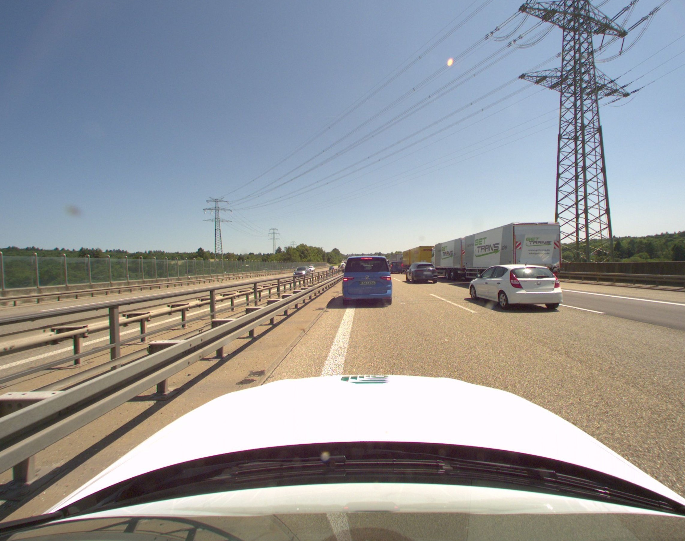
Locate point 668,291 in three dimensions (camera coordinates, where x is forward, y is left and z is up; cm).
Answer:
(1331, -1604, -101)

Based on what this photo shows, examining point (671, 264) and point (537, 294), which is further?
point (671, 264)

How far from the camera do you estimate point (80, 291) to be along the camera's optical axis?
964 inches

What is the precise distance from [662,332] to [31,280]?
3370cm

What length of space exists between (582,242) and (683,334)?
64.0 metres

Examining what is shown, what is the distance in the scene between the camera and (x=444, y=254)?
92.3 ft

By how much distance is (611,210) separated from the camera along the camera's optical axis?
161 feet

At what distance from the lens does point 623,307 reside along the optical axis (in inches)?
356

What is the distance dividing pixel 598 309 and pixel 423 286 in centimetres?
1142

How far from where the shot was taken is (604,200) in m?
48.8

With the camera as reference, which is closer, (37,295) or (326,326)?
(326,326)

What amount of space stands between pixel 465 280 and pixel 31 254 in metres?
33.4

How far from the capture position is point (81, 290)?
26.0 metres

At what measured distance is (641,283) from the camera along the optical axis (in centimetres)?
1630

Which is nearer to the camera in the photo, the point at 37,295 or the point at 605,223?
the point at 37,295

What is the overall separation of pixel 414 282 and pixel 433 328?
16.7 metres

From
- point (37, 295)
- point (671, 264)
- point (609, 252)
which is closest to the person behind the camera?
point (671, 264)

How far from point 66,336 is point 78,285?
1085 inches

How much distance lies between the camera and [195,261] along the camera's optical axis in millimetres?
42808

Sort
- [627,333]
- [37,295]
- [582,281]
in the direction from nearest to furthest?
[627,333], [582,281], [37,295]

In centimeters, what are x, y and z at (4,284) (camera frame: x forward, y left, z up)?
(2077, 2219, -88)

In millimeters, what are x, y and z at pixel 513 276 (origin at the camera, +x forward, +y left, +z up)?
(8982, -5488, -203)

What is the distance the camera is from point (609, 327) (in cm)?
632
